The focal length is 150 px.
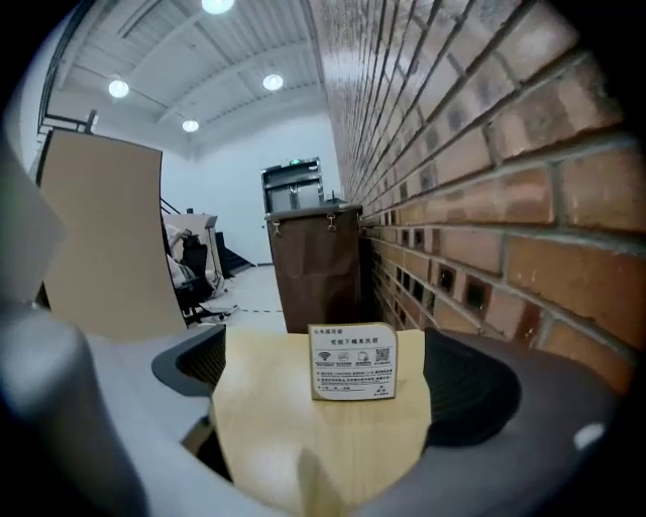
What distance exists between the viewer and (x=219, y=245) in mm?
3560

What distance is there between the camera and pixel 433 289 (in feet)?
0.817

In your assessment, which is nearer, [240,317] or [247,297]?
[240,317]

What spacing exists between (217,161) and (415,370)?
6792 millimetres

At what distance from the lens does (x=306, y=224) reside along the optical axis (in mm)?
581

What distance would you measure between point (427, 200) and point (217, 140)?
7.059m

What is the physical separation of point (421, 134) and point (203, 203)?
21.784 ft

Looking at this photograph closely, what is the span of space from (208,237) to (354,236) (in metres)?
3.884

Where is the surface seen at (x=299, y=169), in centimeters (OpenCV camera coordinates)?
(-64.7, -265.7, 431.9)

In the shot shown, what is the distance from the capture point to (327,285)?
1.968 feet

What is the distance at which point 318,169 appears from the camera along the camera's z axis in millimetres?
4187

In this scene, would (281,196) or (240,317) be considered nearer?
(240,317)

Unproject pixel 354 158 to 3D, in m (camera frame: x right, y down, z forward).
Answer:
(0.254, -0.710, 0.989)

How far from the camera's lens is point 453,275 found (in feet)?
0.621

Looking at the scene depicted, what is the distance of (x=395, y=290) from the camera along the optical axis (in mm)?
476

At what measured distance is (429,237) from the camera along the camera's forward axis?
10.03 inches

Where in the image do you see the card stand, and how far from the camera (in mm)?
[352,363], 170 mm

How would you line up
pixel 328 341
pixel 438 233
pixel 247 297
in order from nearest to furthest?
pixel 328 341 → pixel 438 233 → pixel 247 297
